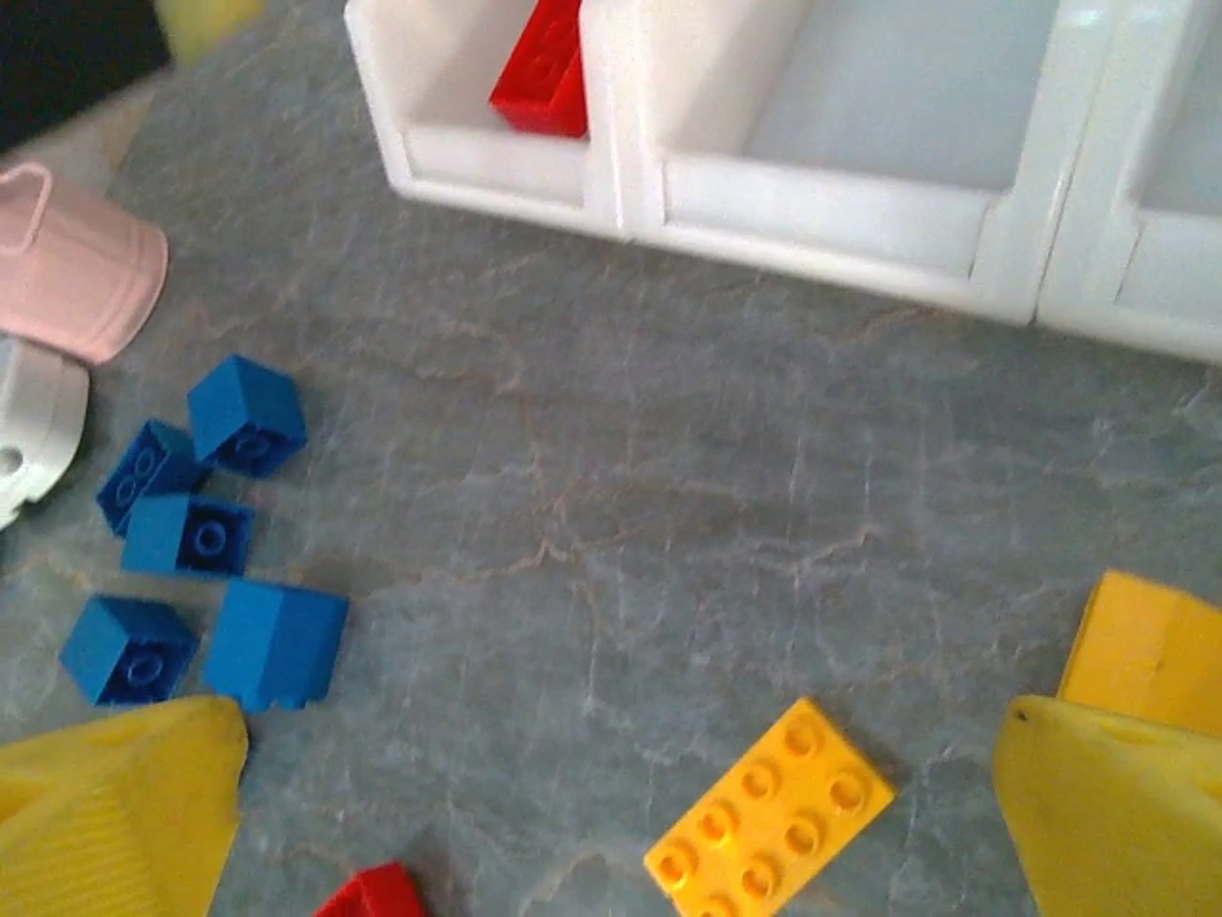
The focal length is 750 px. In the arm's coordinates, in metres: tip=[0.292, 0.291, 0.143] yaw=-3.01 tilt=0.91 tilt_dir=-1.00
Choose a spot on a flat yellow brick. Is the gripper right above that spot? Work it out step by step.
Flat yellow brick: at (770, 826)
Going straight down, the gripper lands at: (836, 726)
Error right in the picture ≈ -0.019 m
Error up in the picture ≈ -0.024 m
Picture right, in the arm's axes = (cos(yaw), sin(yaw)) = (cos(-3.01), sin(-3.01)) = (-0.991, -0.131)
Picture up, in the arm's axes = (-sin(yaw), cos(yaw)) = (0.131, -0.991)
Move = error right × picture right + error up × picture up = -0.019 × (-0.991, -0.131) + (-0.024) × (0.131, -0.991) = (0.016, 0.026) m
Target = tip + move = (0.292, 0.291) + (0.016, 0.026) = (0.308, 0.317) m
Length of the move = √(0.016² + 0.026²) = 0.031 m
Lined up (within 0.02 m)? 0.031 ≥ 0.02, so no
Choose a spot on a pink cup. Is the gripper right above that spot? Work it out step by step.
Pink cup: at (67, 260)
Going straight down, the gripper lands at: (836, 726)
Error right in the picture ≈ -0.361 m
Error up in the picture ≈ 0.224 m
Picture right, in the arm's axes = (cos(yaw), sin(yaw)) = (cos(-3.01), sin(-3.01)) = (-0.991, -0.131)
Picture up, in the arm's axes = (-sin(yaw), cos(yaw)) = (0.131, -0.991)
Move = error right × picture right + error up × picture up = -0.361 × (-0.991, -0.131) + 0.224 × (0.131, -0.991) = (0.387, -0.175) m
Target = tip + move = (0.292, 0.291) + (0.387, -0.175) = (0.679, 0.116) m
Length of the move = √(0.387² + (-0.175)²) = 0.425 m
Lined up (within 0.02 m)? 0.425 ≥ 0.02, so no
